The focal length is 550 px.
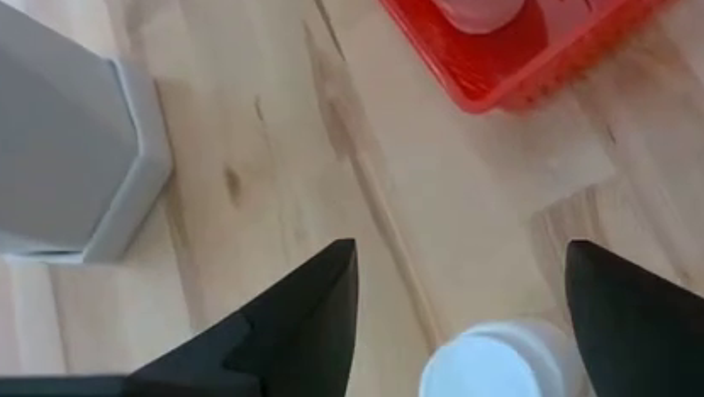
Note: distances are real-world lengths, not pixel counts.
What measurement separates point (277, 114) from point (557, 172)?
6.15 inches

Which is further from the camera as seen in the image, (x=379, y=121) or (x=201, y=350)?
(x=379, y=121)

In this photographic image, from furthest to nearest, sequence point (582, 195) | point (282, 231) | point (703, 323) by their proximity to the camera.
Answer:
point (282, 231)
point (582, 195)
point (703, 323)

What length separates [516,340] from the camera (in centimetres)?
18.1

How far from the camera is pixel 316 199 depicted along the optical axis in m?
0.289

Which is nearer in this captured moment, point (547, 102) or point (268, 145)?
point (547, 102)

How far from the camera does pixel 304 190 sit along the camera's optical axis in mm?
294

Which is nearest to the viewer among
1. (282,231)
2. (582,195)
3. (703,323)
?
(703,323)

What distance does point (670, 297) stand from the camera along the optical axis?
74 millimetres

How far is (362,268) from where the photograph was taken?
27.0 centimetres

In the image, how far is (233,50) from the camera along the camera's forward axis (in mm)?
329

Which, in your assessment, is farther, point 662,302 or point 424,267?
point 424,267

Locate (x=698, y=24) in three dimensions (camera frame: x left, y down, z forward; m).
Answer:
(-0.143, -0.072, 0.208)

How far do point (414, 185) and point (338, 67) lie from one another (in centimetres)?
8.0

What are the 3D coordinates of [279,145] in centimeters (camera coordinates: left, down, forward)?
(3.9, -3.0, 30.6)

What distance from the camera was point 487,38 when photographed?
247mm

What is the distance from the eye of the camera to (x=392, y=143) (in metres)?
0.271

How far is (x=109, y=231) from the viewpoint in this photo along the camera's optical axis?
311 mm

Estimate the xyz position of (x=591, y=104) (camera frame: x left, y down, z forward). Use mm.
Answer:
(-103, -41, 225)

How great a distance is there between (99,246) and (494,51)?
0.231 m

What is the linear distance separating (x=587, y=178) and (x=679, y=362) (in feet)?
0.552

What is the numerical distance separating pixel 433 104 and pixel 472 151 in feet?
0.107

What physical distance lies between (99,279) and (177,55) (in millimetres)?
144
